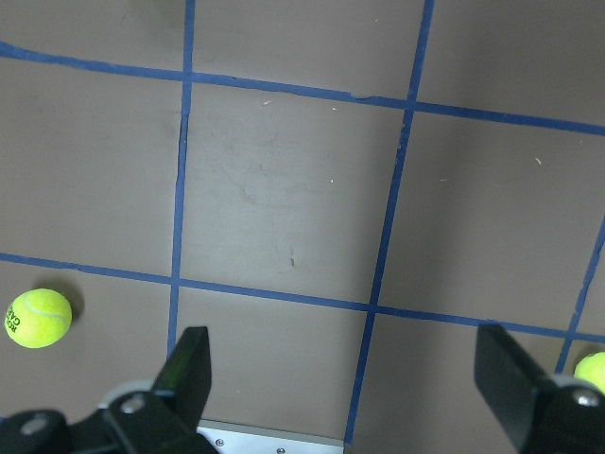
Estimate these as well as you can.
1. Camera distance of the point at (185,86) (inches)? Answer in JSON.
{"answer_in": 18.7}
2. How far into the scene is the point at (407,173), counting from the camera (inches)? Answer in JSON.
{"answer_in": 19.2}
3. In this picture, how far from the camera is the point at (255,236) (inches)? Answer in JSON.
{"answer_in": 20.3}
4. Given the point at (516,370) and the point at (436,186), return the one closer to the camera. Answer in JSON.
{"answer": "point at (516,370)"}
